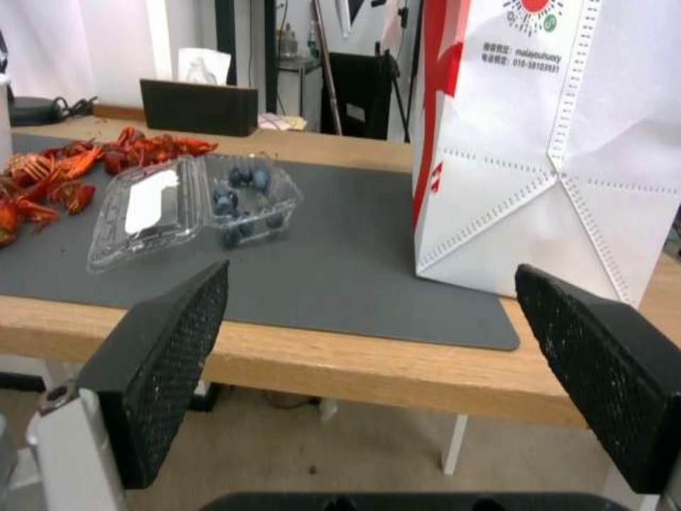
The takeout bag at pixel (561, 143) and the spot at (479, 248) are 8.7 cm apart.
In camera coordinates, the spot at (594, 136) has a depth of 25.9 cm.
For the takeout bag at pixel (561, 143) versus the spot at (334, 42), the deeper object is the spot at (334, 42).
